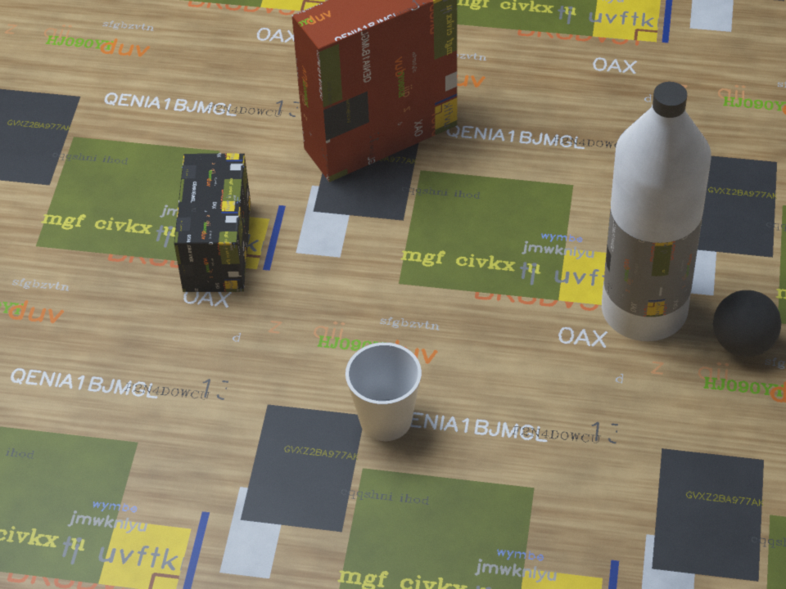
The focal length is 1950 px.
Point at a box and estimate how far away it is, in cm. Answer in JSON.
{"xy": [374, 78], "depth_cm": 202.6}
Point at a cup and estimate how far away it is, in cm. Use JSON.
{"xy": [384, 383], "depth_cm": 190.9}
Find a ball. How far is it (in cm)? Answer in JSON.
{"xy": [747, 323], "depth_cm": 190.0}
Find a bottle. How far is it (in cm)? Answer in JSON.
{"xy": [655, 219], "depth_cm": 181.7}
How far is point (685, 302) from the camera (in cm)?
194.4
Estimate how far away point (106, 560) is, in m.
1.823
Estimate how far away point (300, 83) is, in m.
2.051
